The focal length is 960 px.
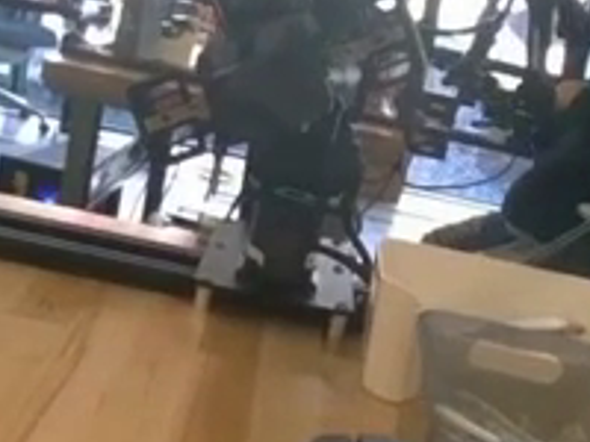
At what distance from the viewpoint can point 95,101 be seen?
204.2cm

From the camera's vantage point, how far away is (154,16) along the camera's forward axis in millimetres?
2325

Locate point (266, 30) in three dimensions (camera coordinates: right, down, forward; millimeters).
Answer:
(-18, -115, 594)

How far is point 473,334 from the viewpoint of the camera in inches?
23.28

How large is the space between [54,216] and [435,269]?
36.1 centimetres

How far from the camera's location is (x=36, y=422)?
1.670 ft

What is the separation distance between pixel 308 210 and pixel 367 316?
0.100 meters

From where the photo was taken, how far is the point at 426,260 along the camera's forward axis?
0.728 meters

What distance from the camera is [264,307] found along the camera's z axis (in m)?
0.772

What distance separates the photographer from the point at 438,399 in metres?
0.548

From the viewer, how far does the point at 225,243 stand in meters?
0.784

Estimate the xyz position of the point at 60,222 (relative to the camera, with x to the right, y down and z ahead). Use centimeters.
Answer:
(-20.5, 0.2, 83.2)

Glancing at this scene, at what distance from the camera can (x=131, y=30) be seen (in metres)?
2.295

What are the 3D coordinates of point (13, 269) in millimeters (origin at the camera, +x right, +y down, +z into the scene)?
(-219, 39, 738)

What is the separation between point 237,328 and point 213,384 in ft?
0.374
